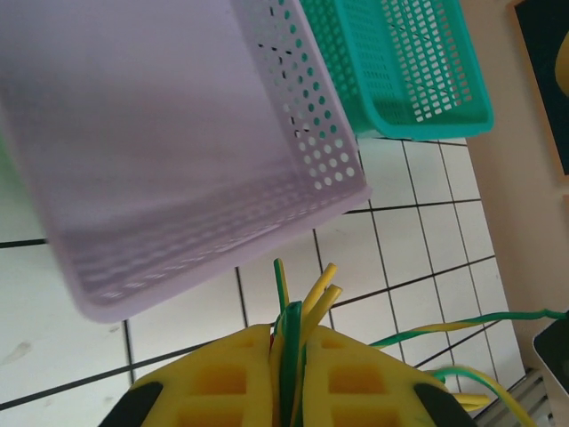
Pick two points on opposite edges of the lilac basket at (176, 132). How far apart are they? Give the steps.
Physical size: about 25.8 cm
Edge pixels: (25, 179), (318, 53)
Size in pixels = sqrt((318 - 25)^2 + (179 - 53)^2) = 319 px
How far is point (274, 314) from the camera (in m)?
0.335
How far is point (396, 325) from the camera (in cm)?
42.9
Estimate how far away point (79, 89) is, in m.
0.276
